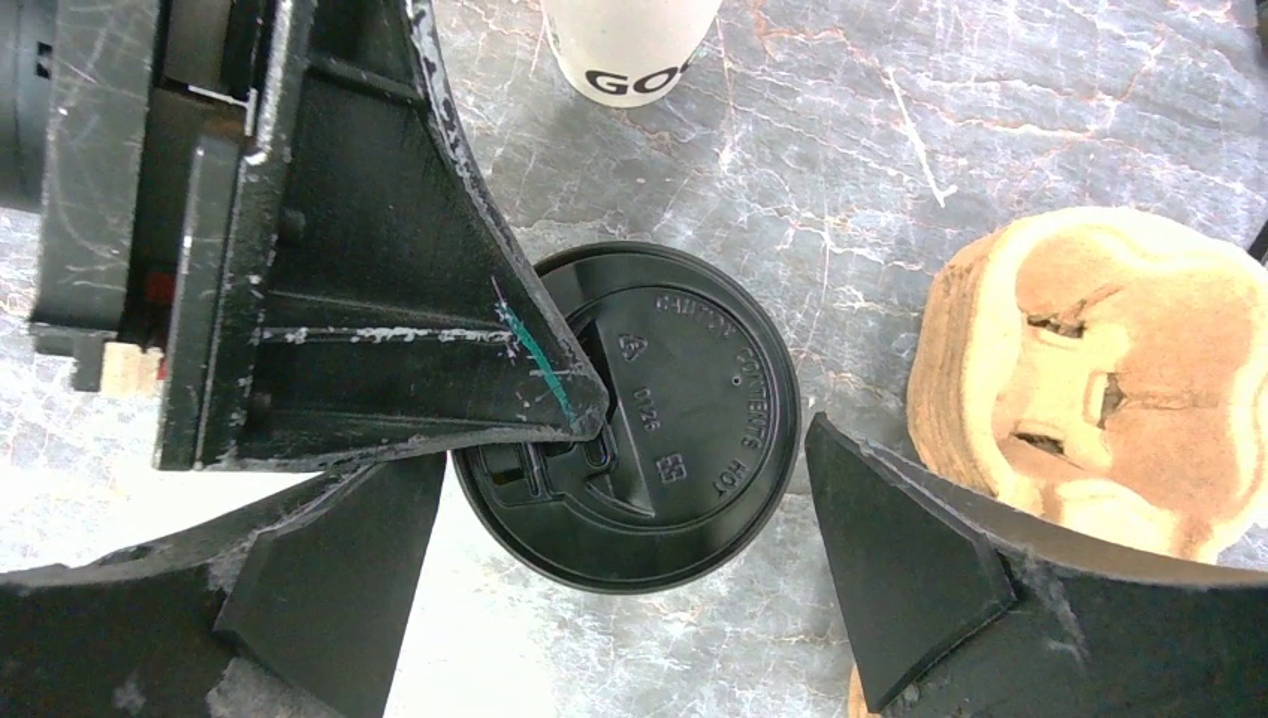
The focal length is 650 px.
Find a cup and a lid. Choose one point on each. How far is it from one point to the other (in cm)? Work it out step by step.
Cup: at (622, 41), depth ≈ 22.6 cm
Lid: at (627, 509), depth ≈ 15.1 cm
Offset across the image ≈ 14.7 cm
Depth offset = 22.6 − 15.1 = 7.5 cm
Total distance = √(offset across the image² + depth offset²) = √(14.7² + 7.5²) = 16.5 cm
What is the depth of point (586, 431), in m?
0.147
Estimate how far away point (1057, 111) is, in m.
0.303
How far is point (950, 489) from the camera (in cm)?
10.0
